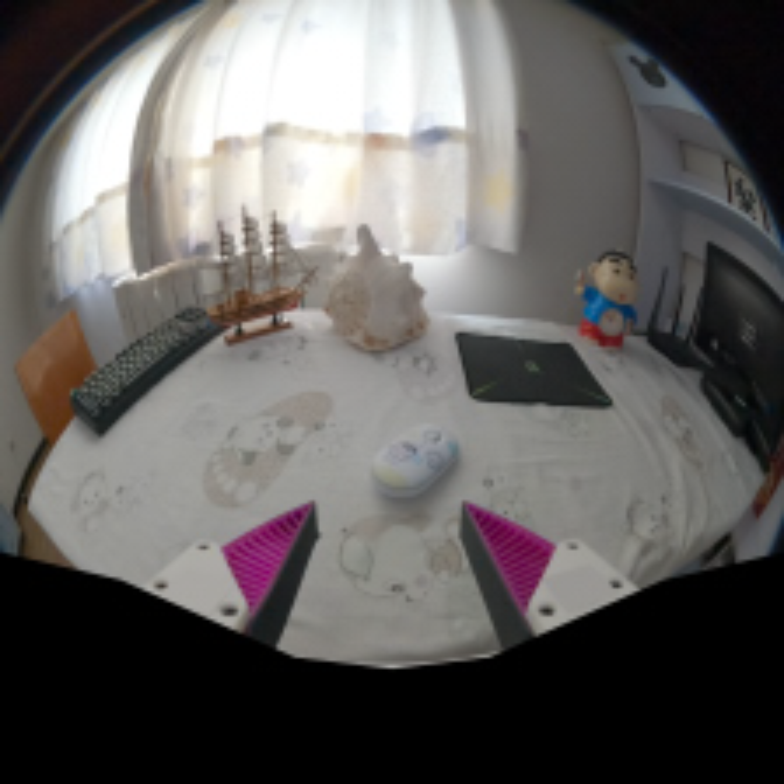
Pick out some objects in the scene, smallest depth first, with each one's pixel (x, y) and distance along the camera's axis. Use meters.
- white computer mouse: [418, 456], 0.282 m
- black mouse pad: [498, 369], 0.460 m
- large conch shell: [372, 299], 0.465 m
- wooden model ship: [260, 292], 0.492 m
- cartoon boy figurine: [607, 316], 0.527 m
- white radiator: [141, 302], 0.724 m

